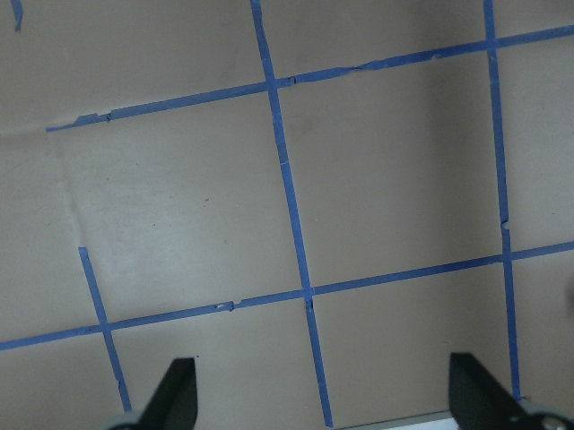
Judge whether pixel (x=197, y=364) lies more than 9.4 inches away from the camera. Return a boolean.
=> True
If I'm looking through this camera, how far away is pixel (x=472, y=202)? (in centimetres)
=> About 47.8 centimetres.
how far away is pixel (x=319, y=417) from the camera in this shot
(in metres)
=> About 0.531 metres.
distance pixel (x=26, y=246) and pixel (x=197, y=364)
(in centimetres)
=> About 24.3 centimetres.
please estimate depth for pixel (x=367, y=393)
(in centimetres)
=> About 52.5 centimetres.
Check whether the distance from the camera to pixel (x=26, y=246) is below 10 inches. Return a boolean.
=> False
